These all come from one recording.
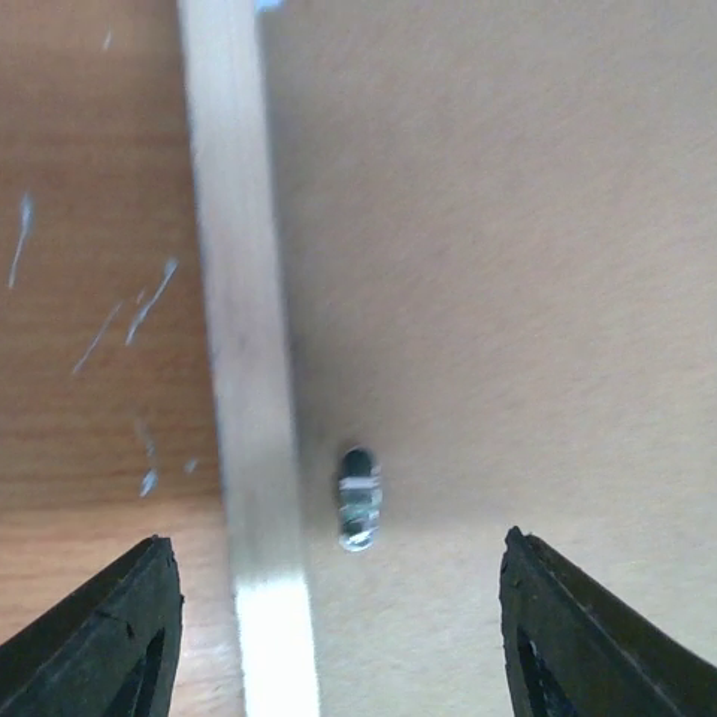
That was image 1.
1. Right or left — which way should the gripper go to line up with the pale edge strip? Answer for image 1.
Left
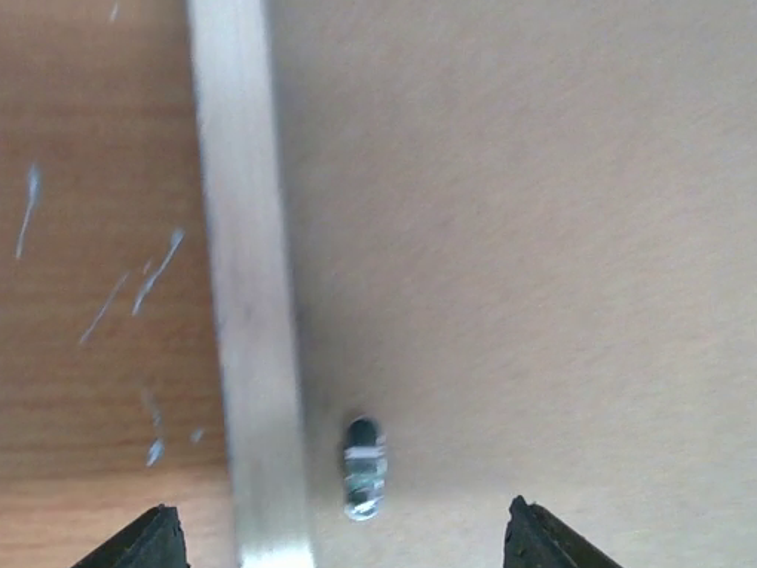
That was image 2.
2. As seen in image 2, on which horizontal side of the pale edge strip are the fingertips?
Right
